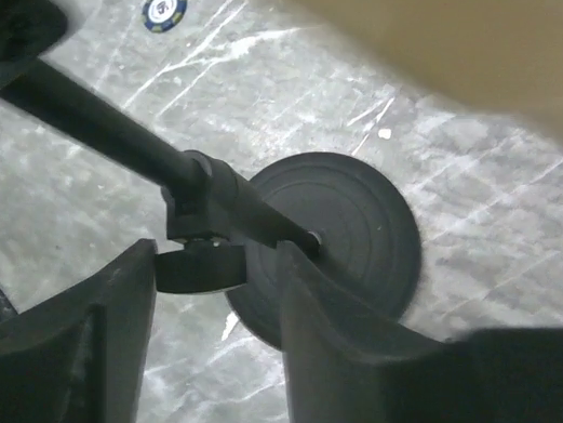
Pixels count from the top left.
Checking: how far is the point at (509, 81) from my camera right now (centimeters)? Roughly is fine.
The point at (509, 81) sits about 26 centimeters away.

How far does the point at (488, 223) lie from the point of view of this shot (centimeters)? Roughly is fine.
25 centimeters.

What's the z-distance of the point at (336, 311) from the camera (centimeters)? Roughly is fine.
I'd estimate 9 centimeters.

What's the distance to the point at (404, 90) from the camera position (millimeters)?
278 millimeters or so.

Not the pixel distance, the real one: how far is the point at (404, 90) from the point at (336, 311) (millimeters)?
Roughly 217 millimeters.

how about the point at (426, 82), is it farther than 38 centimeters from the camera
No.

